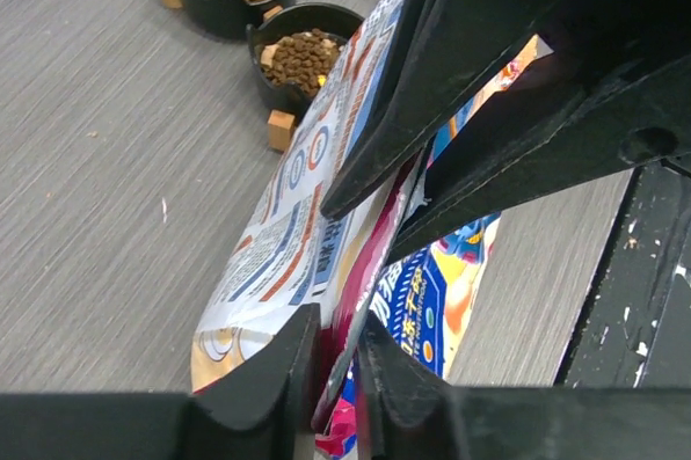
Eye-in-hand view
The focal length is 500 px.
Q1. Relative to the gripper, is the small black bowl located at (307, 16) on the left? (Y/N)
A1. Y.

Q2. What's the straight-line gap from fingertip to the kibble located at (297, 59)? A rough figure will do.
A2. Around 397 mm.

Q3. In the direction the fingers point, how far is the small black bowl located at (307, 16) ahead of the jaws? A rough figure will do.
A3. Around 430 mm.

